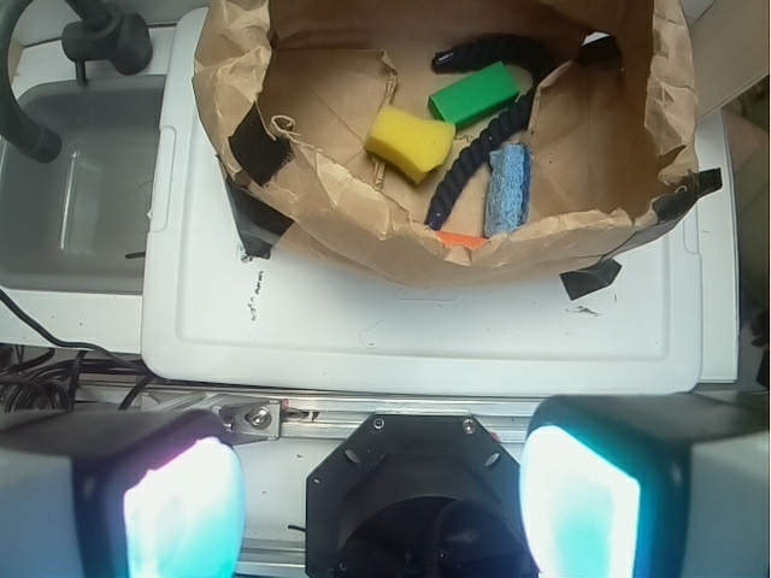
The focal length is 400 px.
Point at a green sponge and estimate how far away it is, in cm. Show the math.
Position in the image: (476, 94)
Edges: (463, 78), (484, 117)
Size in the image = sqrt((484 - 463)^2 + (117 - 78)^2) = 44 px
Physical size ≈ 3.3 cm
Distance from the camera = focal length * physical size / size in the image = 400 * 3.3 / 44 = 30.0 cm
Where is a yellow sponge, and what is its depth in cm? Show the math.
Position in the image: (411, 141)
Edges: (371, 126), (446, 160)
Size in the image = sqrt((446 - 371)^2 + (160 - 126)^2) = 82 px
Physical size ≈ 5.4 cm
Distance from the camera = focal length * physical size / size in the image = 400 * 5.4 / 82 = 26.3 cm
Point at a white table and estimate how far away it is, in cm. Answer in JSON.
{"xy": [411, 332], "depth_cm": 28.4}
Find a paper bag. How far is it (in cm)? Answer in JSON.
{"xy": [396, 246], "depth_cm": 16.6}
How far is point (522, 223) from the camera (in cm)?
25.9
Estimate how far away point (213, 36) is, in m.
0.191
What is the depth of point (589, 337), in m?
0.281
